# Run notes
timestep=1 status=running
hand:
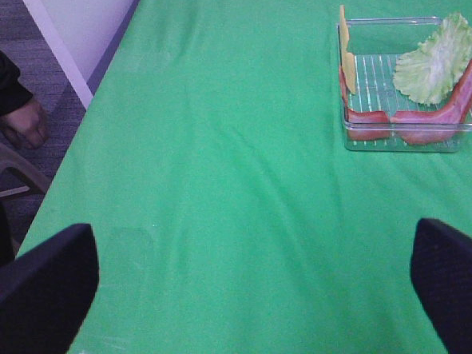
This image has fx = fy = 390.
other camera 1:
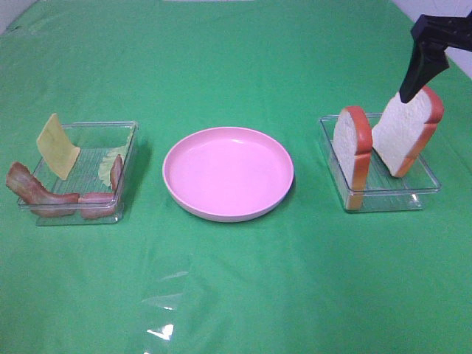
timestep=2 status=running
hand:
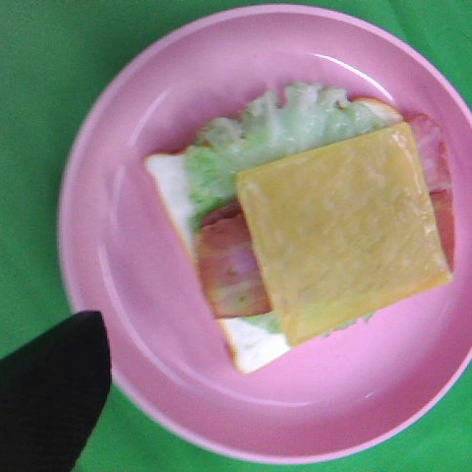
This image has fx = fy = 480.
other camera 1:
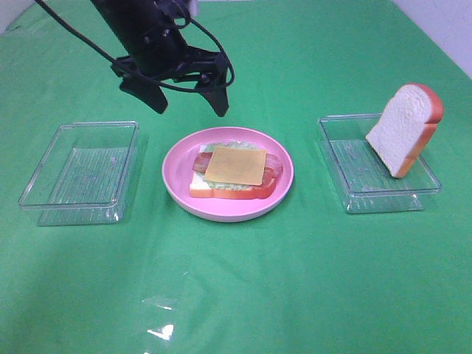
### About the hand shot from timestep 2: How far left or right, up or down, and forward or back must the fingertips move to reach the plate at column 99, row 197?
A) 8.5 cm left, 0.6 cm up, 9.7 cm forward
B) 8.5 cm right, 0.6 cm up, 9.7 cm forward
A) 8.5 cm left, 0.6 cm up, 9.7 cm forward

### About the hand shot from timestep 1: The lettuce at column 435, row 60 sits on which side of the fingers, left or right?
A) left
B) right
B) right

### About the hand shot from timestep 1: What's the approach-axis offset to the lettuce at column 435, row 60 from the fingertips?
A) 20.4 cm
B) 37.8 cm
B) 37.8 cm

